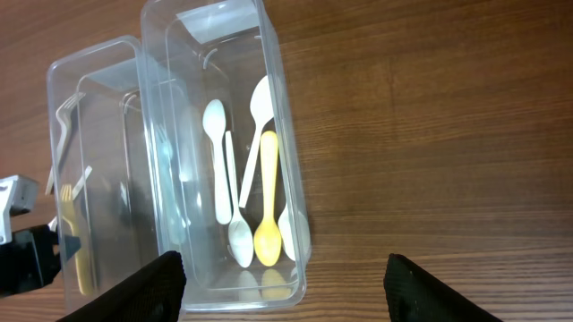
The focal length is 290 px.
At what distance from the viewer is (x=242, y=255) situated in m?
0.354

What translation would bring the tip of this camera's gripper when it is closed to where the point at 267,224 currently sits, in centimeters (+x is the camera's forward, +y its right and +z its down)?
(24.9, -1.9, 4.1)

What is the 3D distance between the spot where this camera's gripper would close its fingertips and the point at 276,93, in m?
0.203

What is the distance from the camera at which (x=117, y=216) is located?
41.4cm

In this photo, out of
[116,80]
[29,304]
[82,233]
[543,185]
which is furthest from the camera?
[29,304]

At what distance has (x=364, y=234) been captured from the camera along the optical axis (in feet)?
1.075

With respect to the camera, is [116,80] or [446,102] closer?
[446,102]

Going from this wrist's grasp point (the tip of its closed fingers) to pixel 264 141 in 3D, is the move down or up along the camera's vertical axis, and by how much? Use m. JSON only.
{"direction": "up", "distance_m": 0.057}

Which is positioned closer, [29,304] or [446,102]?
[446,102]

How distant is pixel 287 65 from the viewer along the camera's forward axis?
0.366 m

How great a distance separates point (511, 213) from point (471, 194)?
40mm

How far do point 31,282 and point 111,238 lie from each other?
115 millimetres

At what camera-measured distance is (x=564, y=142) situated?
28.6 centimetres

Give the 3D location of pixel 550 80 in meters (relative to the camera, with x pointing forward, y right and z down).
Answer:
(0.293, 0.271, -0.081)

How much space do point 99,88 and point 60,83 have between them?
52mm

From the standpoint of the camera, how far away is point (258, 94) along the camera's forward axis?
1.192ft

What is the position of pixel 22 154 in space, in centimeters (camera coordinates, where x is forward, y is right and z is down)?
(47.1, -42.7, -0.9)

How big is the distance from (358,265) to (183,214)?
20.7 centimetres

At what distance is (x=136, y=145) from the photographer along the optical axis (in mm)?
414

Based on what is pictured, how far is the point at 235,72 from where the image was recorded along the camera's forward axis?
38.1 cm

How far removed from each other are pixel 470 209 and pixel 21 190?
493mm

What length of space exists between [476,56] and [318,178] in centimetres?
21.8

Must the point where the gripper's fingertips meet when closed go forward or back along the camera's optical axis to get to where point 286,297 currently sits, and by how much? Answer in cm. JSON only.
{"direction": "forward", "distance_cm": 15.4}

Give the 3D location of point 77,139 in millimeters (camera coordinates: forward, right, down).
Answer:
(351, -252, -24)

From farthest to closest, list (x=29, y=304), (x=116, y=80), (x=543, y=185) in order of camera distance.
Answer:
(x=29, y=304) → (x=116, y=80) → (x=543, y=185)

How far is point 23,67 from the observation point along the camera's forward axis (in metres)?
0.484

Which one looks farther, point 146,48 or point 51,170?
point 51,170
